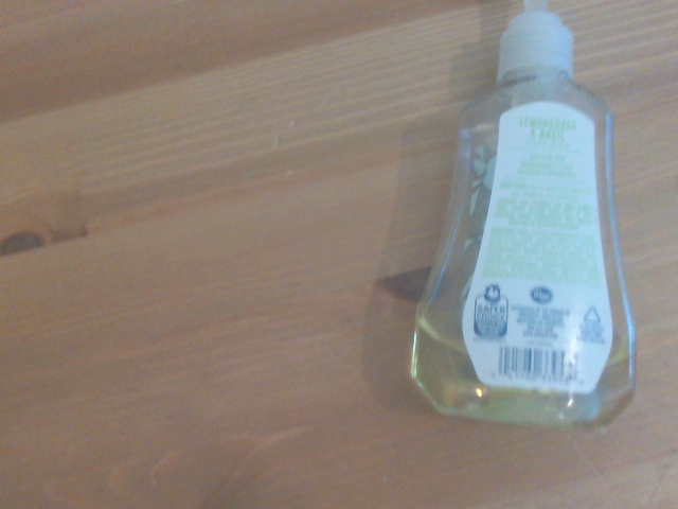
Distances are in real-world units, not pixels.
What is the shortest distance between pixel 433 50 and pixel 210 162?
0.305 ft

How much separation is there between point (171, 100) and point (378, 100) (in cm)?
7.8

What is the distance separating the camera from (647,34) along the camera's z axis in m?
0.235

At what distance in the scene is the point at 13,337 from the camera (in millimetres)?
225

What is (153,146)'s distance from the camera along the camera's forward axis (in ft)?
0.786

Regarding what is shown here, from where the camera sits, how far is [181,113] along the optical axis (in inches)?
9.52

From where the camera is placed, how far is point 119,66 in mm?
249

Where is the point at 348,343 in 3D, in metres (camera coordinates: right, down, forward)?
(0.003, 0.030, 0.217)

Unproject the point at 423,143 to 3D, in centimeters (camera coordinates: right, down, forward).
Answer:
(3.0, -4.0, 23.3)

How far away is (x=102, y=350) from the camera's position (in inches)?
8.73

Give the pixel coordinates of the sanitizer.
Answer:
[534,256]

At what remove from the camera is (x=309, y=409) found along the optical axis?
0.213 metres

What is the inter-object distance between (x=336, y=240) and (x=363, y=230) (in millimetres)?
10

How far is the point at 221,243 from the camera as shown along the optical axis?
228 millimetres

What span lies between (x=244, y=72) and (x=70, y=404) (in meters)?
0.134
